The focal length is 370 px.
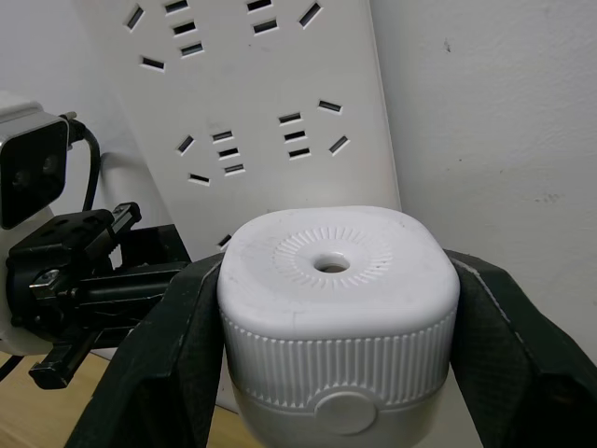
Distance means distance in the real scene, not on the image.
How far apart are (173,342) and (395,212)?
71 millimetres

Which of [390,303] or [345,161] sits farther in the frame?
[345,161]

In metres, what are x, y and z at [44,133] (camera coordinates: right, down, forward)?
(-0.098, -0.036, 0.138)

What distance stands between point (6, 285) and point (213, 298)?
108 millimetres

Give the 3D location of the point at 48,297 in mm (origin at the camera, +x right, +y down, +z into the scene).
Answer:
(-92, 25, 131)

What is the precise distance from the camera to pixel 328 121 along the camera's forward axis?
4.16 inches

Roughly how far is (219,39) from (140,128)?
3.6 cm

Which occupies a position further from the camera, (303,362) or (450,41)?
(450,41)

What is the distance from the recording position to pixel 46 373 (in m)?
0.125

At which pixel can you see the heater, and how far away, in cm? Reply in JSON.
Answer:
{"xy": [338, 298], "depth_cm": 7.2}

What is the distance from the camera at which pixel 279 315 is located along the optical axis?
0.224 ft

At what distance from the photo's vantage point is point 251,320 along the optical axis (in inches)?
2.73

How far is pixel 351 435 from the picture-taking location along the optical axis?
74mm

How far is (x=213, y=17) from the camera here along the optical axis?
93mm

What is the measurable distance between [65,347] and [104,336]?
0.045ft

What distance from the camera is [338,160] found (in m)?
0.111

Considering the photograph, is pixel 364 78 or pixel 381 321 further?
pixel 364 78

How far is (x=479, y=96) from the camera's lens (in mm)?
135
